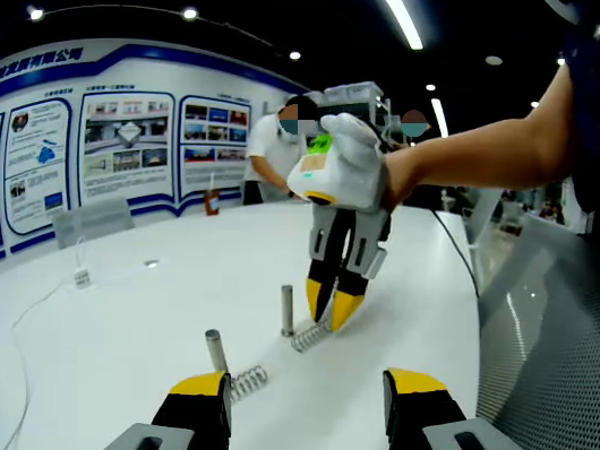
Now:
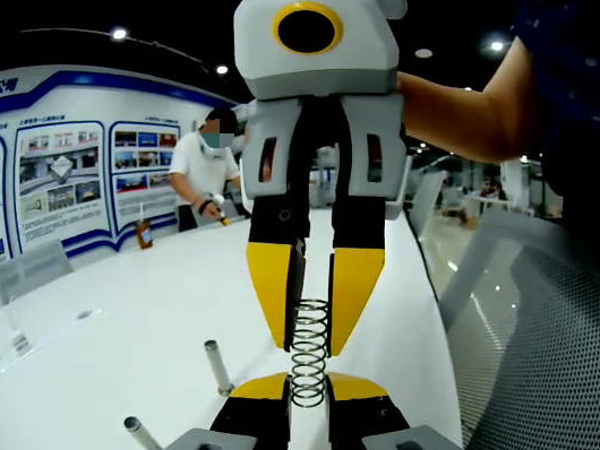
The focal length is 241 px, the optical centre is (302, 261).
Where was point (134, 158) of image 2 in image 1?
[203, 131]
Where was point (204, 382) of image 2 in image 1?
[270, 323]
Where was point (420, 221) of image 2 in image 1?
[475, 229]
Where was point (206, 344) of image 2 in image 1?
[283, 287]
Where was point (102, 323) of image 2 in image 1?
[170, 271]
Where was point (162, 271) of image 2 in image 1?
[230, 236]
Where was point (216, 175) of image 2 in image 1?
[290, 160]
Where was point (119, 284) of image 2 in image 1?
[186, 242]
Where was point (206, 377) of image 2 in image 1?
[274, 318]
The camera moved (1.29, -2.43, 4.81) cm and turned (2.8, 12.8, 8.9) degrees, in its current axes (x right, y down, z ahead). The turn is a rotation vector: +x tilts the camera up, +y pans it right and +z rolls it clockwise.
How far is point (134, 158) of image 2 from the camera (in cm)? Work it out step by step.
Same point in image 1: (203, 131)
Lens distortion: too large to triangulate
Depth ≈ 174.3 cm
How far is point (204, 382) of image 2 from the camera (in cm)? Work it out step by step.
Same point in image 1: (270, 323)
Lens distortion: too large to triangulate
Depth ≈ 20.4 cm
